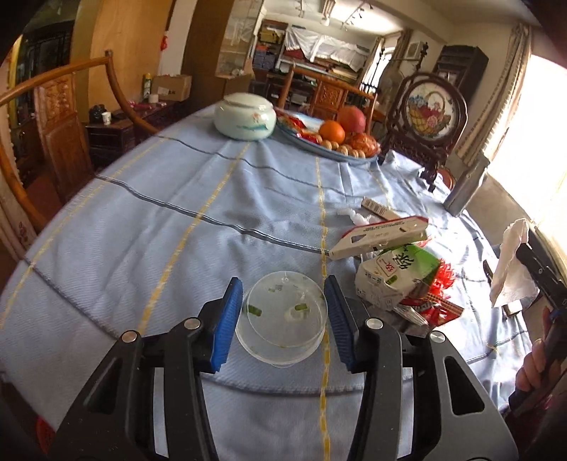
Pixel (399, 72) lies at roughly 205.2 cm from the camera.
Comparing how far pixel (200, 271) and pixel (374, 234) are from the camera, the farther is pixel (374, 234).
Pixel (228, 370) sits 13.5 cm from the camera.
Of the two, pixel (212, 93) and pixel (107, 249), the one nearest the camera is pixel (107, 249).
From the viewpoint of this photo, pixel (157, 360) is 6.0 cm away.
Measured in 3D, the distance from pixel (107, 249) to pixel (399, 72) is 328.4 cm.
